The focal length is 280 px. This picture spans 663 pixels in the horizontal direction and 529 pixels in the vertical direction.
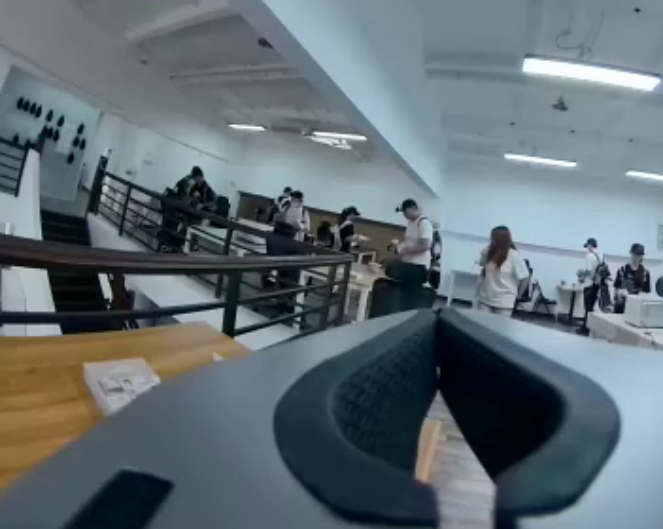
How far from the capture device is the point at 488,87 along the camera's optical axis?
114.48 inches

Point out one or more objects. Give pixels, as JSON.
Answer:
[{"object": "table", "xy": [6, 401]}]

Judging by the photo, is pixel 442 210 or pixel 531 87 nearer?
pixel 531 87

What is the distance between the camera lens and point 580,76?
1284 mm

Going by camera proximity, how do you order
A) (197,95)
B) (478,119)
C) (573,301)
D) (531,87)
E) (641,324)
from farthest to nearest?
(197,95)
(573,301)
(478,119)
(531,87)
(641,324)

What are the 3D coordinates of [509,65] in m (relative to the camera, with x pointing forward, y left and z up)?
(2.308, -1.964, 2.286)

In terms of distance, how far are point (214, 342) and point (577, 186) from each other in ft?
20.921

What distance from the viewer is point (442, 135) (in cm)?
456.9

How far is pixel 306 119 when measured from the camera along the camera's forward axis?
584.2cm

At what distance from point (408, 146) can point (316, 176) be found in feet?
11.888

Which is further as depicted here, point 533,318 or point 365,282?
point 533,318

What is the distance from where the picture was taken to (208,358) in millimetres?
1028

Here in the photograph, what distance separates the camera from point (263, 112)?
20.166ft

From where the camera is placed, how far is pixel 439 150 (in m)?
4.581

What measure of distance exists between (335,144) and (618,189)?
6261mm

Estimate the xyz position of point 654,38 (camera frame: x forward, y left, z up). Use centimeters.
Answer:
(94.8, -298.7, 201.5)

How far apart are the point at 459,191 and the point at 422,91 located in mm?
2809

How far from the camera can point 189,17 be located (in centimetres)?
315.5
